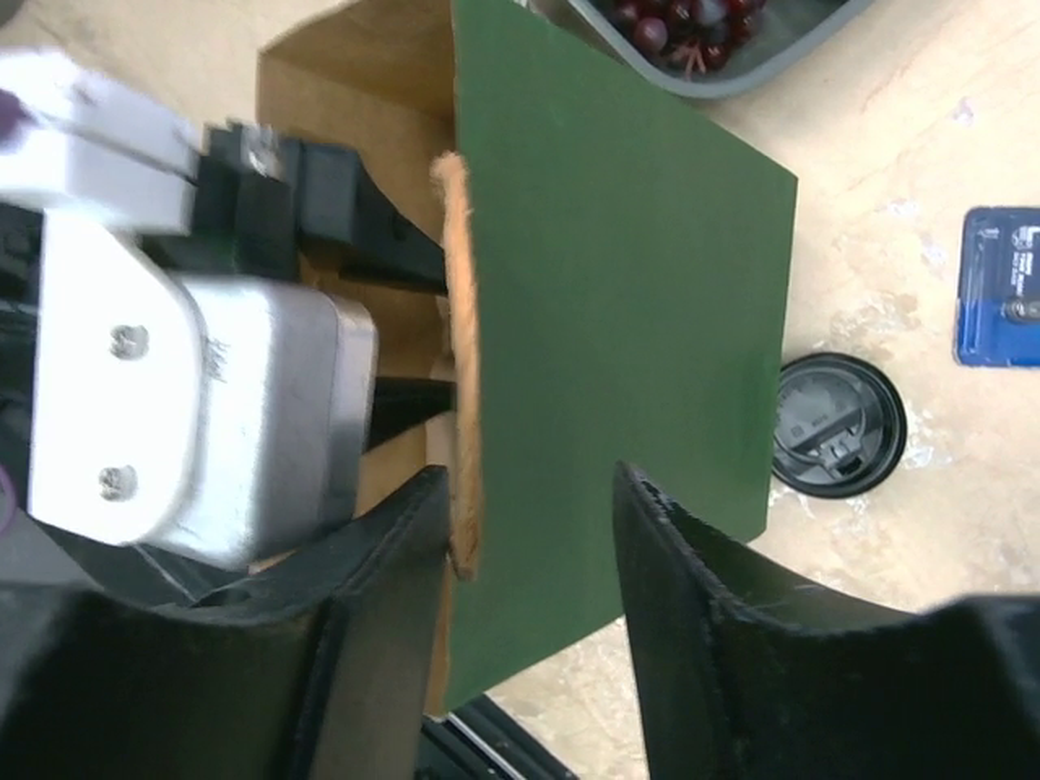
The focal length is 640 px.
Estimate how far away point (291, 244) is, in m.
0.142
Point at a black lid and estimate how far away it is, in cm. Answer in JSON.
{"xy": [839, 437], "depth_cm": 41.4}
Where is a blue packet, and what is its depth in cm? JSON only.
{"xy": [998, 296], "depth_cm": 41.5}
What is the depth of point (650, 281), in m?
0.250
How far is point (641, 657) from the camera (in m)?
0.111
